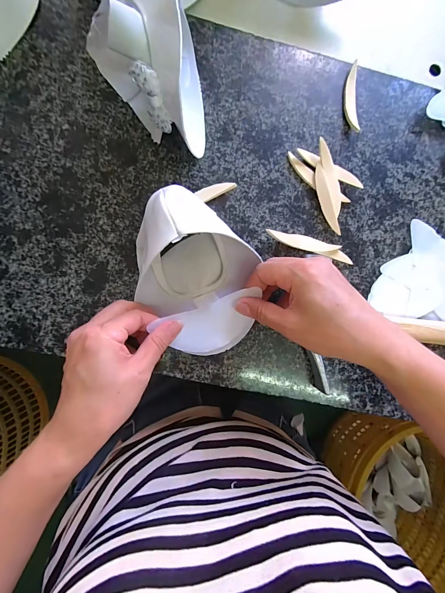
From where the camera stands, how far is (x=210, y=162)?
30.6cm

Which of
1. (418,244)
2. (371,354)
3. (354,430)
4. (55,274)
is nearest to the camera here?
(371,354)

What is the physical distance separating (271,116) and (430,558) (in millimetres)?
1339

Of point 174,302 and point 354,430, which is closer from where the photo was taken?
point 174,302

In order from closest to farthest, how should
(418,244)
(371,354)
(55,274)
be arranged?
(371,354) → (55,274) → (418,244)

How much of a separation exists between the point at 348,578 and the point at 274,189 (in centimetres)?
32.6

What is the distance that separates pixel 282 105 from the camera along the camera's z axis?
0.315 meters

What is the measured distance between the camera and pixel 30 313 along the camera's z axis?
0.286 metres

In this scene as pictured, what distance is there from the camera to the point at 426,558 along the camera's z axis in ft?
2.998

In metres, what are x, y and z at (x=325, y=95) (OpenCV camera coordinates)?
(0.116, -0.226, 0.319)

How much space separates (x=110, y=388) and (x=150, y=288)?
4.04 inches

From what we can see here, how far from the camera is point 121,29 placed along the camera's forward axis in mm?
212

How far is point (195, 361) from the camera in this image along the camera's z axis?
302 millimetres

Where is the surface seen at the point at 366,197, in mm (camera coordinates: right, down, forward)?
(164, -112, 323)

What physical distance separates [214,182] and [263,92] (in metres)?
0.115

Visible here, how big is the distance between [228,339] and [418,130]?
326mm

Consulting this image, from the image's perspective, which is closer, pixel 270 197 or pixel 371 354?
pixel 371 354

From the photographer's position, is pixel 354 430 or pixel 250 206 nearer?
pixel 250 206

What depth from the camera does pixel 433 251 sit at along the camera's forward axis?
32.2cm

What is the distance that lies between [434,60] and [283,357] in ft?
1.337

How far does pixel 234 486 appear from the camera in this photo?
0.278 metres

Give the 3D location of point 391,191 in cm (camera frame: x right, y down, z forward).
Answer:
(19.4, -12.0, 32.5)

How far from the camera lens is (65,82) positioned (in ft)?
0.952
